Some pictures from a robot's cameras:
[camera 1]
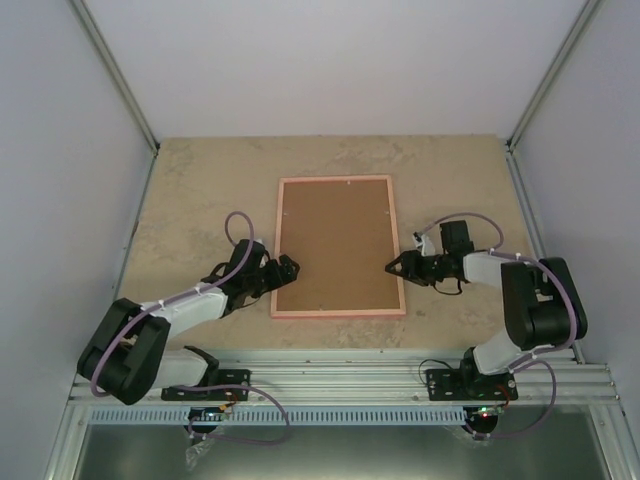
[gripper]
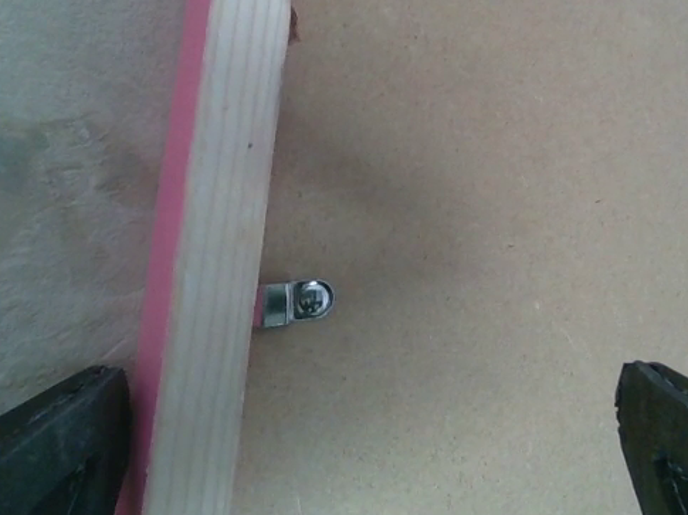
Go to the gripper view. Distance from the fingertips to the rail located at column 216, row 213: 1.6 inches.
